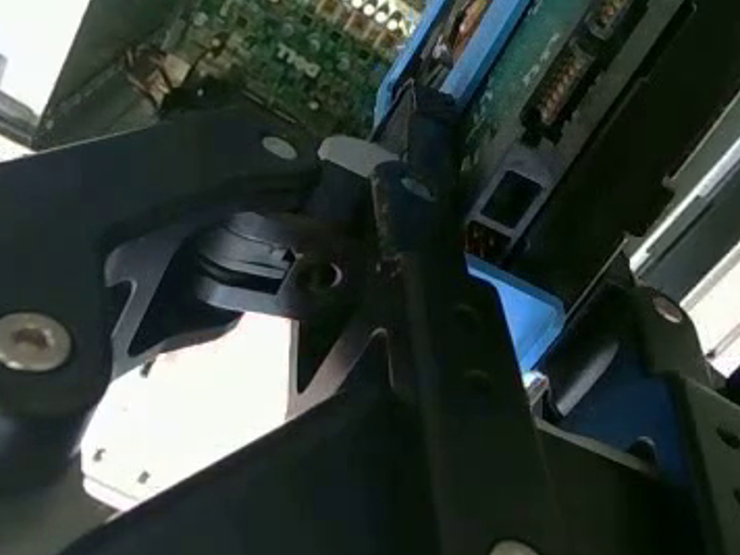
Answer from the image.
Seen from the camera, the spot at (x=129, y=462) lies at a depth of 27.4 in.
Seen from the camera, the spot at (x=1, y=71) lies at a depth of 13.3 in.
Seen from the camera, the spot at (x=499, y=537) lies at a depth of 2.7 in.
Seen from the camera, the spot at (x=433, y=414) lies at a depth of 3.1 in.
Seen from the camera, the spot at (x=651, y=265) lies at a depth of 12.6 in.
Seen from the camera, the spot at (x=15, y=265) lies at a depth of 3.2 in.
